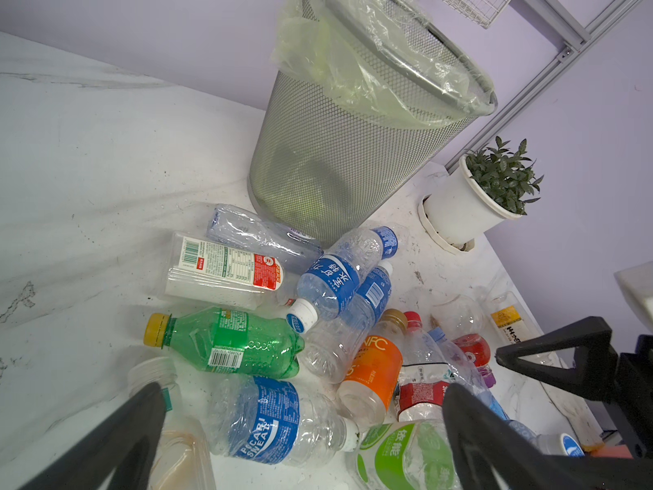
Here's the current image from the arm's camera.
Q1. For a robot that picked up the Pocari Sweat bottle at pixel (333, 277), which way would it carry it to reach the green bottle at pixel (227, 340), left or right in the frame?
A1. left

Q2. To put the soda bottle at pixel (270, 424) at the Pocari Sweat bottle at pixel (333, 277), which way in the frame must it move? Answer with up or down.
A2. up

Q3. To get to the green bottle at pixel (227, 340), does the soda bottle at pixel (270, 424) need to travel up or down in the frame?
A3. up

